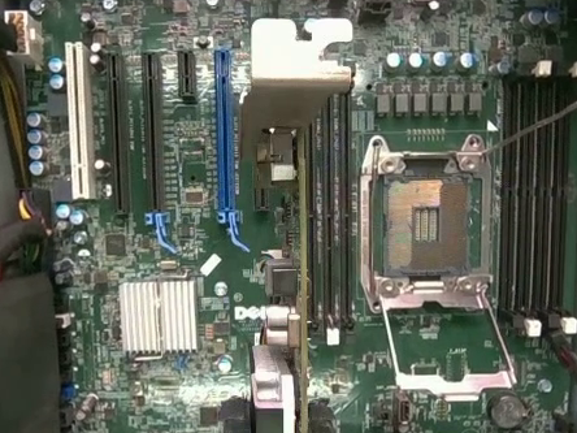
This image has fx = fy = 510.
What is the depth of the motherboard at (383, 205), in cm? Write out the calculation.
Real span ≈ 30.3 cm
Edge pixels: (55, 216), (576, 200)
Span in the image = √((576 − 55)² + (216 − 200)²) = 521 px
Distance from the camera = focal length × real span ÷ span in the image = 510 × 30.3 ÷ 521 = 29.7 cm
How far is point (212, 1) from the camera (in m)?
0.286
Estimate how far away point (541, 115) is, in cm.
28.7
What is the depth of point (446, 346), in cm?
30.7
